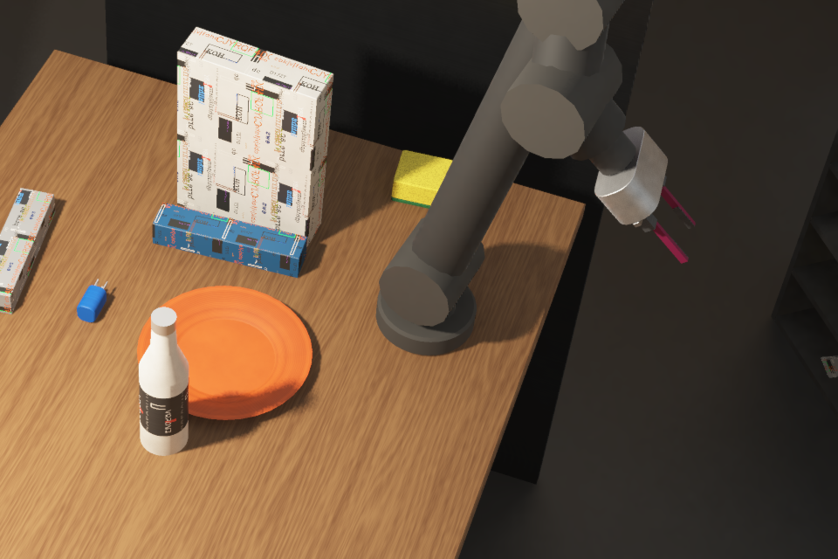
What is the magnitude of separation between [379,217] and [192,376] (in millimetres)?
392

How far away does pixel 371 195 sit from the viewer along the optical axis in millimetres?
2724

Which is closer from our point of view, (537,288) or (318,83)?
(318,83)

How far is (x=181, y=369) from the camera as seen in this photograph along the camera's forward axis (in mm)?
2283

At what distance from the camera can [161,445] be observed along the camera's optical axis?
2.367 meters

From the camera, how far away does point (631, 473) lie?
3.628 meters

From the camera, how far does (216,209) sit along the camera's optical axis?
2649 millimetres

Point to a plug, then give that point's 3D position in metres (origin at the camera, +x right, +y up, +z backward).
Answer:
[92,302], at (-0.429, -0.030, -2.499)

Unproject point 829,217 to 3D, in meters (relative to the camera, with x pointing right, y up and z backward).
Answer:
(0.798, 0.120, -3.703)

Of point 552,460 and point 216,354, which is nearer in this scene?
point 216,354

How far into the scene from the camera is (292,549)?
2.307m

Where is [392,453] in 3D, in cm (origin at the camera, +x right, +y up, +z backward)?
(-3.4, -22.1, -241.9)

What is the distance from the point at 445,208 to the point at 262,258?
34.1 cm

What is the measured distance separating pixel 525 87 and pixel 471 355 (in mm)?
562

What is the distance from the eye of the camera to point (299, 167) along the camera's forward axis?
8.291 ft

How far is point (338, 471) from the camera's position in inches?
94.17

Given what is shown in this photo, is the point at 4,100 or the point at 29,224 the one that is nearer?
the point at 29,224

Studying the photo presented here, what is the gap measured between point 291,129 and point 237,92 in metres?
0.084
